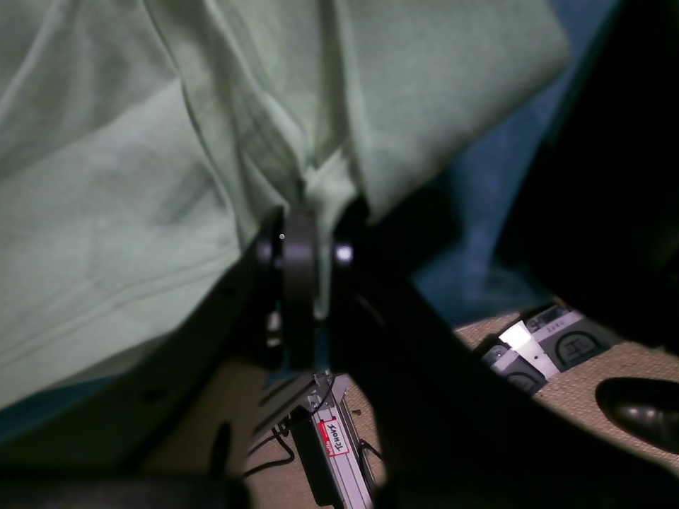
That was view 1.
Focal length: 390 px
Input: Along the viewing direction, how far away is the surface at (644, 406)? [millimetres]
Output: Around 533 millimetres.
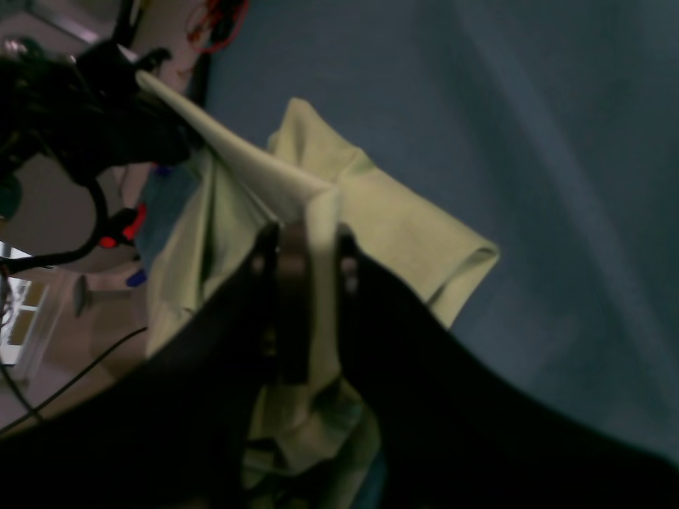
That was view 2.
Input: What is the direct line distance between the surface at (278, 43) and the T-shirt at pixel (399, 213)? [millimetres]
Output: Around 211 millimetres.
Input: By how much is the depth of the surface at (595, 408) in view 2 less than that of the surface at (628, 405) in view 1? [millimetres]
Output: 420 millimetres.
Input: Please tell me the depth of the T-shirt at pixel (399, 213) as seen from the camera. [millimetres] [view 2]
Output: Around 188 millimetres.
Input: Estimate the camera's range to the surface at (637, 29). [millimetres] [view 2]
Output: Around 137 millimetres.
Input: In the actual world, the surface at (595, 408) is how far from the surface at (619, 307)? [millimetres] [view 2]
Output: Around 33 millimetres.
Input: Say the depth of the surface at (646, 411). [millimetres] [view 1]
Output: Around 530 millimetres.
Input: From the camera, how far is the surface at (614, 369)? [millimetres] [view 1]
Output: Around 604 millimetres.
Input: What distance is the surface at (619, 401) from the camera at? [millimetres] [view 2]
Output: Around 123 millimetres.
